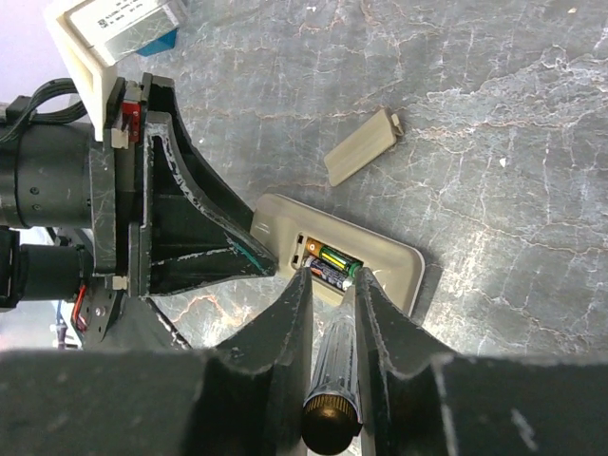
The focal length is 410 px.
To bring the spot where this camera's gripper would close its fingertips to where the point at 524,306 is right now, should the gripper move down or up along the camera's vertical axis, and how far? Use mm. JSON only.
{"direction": "down", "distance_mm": 19}

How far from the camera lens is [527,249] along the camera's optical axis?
18.4 cm

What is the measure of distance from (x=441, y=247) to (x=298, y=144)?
131 mm

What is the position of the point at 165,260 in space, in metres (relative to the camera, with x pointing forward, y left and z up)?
(0.235, 0.076, -0.018)

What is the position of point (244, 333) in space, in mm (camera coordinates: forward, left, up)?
(90, 13, -23)

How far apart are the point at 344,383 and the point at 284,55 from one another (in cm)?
27.8

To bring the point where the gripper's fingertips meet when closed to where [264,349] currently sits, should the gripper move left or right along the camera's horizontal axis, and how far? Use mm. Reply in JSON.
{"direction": "left", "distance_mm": 18}

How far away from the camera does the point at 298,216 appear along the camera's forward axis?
0.849ft

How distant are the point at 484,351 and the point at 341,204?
0.120m

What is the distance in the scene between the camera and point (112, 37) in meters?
0.175

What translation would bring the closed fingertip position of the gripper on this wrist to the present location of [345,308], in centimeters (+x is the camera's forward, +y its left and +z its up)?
(8.2, -1.3, -2.8)

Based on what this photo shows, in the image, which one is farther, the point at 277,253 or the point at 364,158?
the point at 277,253

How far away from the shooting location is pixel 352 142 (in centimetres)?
25.4

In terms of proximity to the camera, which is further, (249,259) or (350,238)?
(249,259)

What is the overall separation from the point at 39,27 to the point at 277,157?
21.04 inches

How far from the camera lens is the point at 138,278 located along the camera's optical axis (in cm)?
22.1

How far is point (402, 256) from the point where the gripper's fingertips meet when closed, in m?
0.073

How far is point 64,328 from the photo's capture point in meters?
0.534

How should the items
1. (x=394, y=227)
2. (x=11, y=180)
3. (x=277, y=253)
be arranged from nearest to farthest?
1. (x=11, y=180)
2. (x=394, y=227)
3. (x=277, y=253)

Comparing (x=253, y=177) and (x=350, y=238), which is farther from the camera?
(x=253, y=177)

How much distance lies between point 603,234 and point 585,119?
0.052 m

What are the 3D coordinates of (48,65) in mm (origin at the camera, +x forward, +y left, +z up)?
(648, 382, 245)

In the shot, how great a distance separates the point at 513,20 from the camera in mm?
199

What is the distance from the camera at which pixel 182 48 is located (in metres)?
0.421

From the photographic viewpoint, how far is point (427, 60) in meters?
0.230

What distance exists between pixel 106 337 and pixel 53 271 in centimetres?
9.2

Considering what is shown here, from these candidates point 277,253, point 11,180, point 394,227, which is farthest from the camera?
point 277,253
